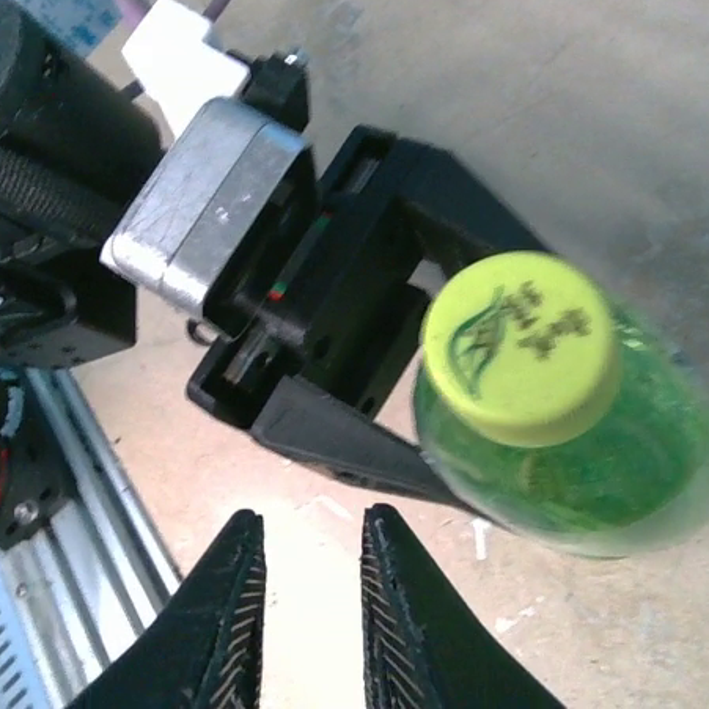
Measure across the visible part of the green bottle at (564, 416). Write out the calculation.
Physical size ≈ 5.3 cm
Edge pixels: (487, 515), (640, 321)
Size in pixels = √((640 − 487)² + (515 − 321)²) = 247 px
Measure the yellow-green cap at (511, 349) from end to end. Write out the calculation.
Physical size ≈ 2.9 cm
Edge pixels: (423, 356), (619, 342)
Size in pixels = √((619 − 423)² + (356 − 342)²) = 196 px
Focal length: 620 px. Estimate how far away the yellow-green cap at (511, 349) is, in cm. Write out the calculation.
Distance = focal length × physical size ÷ size in pixels = 620 × 2.9 ÷ 196 = 9.2 cm
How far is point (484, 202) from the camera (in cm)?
16.9
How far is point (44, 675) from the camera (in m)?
0.375
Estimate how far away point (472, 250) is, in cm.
17.4
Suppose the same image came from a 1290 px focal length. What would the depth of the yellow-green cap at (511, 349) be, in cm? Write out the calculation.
Distance = focal length × physical size ÷ size in pixels = 1290 × 2.9 ÷ 196 = 19.1 cm
